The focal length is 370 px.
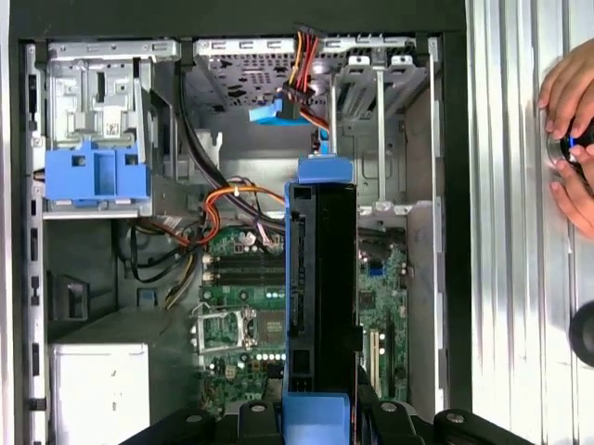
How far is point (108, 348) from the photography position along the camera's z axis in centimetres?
29.7

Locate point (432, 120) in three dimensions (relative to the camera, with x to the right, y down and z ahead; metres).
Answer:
(0.108, -0.084, 0.290)

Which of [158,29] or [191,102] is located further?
[191,102]

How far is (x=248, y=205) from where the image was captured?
374 millimetres

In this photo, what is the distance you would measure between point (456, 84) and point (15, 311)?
38.5 cm

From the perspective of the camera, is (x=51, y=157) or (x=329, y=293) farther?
(x=51, y=157)

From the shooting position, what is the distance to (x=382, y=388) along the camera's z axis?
43.5cm

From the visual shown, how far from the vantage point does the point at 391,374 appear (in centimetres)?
43.5

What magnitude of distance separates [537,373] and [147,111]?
531 mm

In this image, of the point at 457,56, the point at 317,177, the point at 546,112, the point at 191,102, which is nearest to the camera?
the point at 317,177

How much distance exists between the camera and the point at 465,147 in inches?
11.11

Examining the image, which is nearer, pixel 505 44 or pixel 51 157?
pixel 51 157

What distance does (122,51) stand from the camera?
0.948 ft

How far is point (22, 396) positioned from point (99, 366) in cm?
5.9

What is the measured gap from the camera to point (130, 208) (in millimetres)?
294

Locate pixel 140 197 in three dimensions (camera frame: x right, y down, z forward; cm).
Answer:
(-12.3, -2.3, 28.8)

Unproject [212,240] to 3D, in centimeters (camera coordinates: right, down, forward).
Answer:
(-10.2, 1.7, 43.9)

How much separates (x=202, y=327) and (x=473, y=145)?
0.404m

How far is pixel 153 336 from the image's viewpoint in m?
0.316

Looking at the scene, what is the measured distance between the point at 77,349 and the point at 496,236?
0.469 metres

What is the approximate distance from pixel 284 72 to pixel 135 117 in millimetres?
146

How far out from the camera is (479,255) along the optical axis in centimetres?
46.0

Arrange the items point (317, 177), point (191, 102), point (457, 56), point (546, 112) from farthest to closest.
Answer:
point (546, 112) > point (191, 102) > point (457, 56) > point (317, 177)
